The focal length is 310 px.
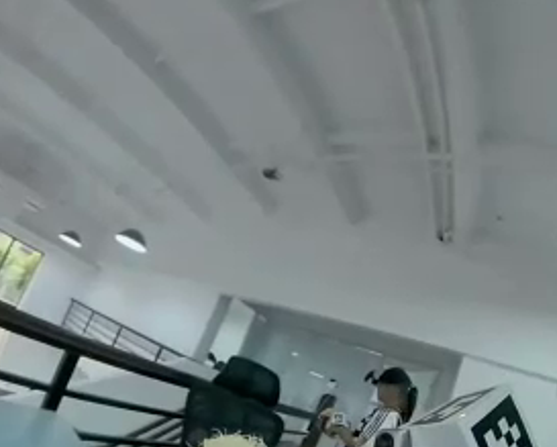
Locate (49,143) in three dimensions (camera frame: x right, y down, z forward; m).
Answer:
(-4.019, -1.690, 4.799)

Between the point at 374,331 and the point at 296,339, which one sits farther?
the point at 296,339

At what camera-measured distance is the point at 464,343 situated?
9.893 ft

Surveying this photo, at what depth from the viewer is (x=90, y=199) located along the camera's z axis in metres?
6.059

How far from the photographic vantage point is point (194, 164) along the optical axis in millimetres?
4737

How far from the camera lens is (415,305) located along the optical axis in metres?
3.489

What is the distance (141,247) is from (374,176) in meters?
3.620

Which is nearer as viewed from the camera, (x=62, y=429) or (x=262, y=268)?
(x=62, y=429)

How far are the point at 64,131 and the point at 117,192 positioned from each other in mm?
1603

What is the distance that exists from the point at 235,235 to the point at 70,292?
4.316m

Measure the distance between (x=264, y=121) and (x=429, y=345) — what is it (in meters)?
3.146

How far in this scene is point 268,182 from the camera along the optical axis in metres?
4.655

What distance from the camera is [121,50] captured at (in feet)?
10.063

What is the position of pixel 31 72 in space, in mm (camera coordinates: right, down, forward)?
(-3127, -2271, 3346)

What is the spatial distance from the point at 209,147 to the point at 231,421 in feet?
12.391

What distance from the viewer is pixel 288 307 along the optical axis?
164.43 inches

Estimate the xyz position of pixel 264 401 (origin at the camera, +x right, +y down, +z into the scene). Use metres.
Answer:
(-0.046, 0.861, 1.344)

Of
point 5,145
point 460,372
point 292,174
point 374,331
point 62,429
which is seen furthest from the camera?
point 5,145

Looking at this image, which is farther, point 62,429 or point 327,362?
point 327,362

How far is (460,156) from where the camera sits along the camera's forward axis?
2.703 meters

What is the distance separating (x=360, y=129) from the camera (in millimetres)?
3303

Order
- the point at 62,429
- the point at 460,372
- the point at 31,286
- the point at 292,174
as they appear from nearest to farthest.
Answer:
the point at 62,429 < the point at 460,372 < the point at 292,174 < the point at 31,286

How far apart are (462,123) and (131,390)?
392.8cm
